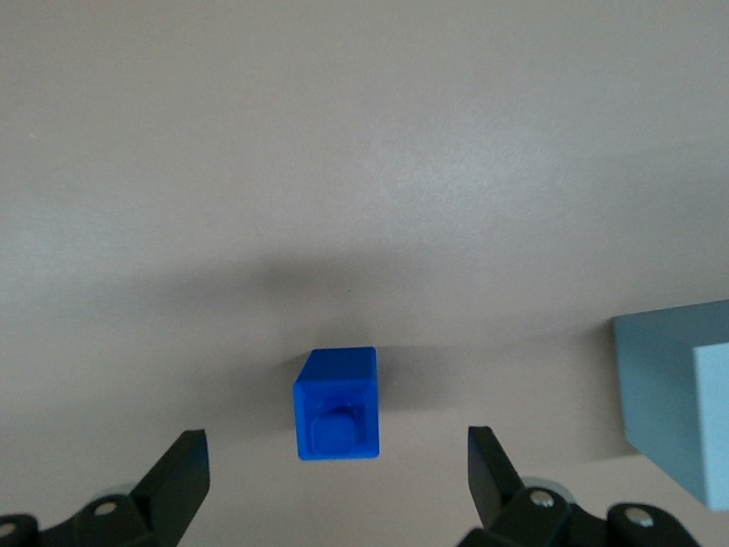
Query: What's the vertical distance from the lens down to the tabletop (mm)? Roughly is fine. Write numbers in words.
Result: three hundred two millimetres
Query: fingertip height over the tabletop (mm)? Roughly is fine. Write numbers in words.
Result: one hundred fifty-four millimetres
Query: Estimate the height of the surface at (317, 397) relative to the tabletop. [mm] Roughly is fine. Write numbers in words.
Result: sixty-eight millimetres
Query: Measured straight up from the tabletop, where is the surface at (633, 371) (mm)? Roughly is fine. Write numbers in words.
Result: twenty-nine millimetres
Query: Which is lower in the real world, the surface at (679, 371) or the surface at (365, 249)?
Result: the surface at (365, 249)
